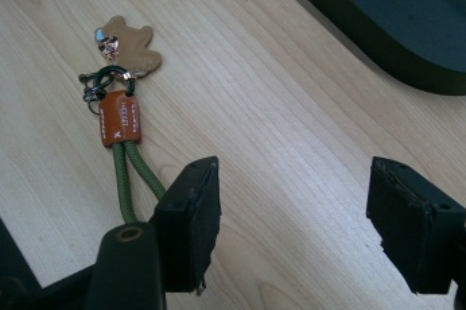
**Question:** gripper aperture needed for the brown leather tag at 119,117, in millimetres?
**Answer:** Around 25 millimetres.

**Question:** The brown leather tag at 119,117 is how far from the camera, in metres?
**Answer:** Around 0.191 metres.

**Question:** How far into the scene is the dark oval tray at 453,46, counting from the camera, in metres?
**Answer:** Around 0.222 metres.

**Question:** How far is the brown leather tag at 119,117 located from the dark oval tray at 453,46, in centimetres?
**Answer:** Around 24.8 centimetres.

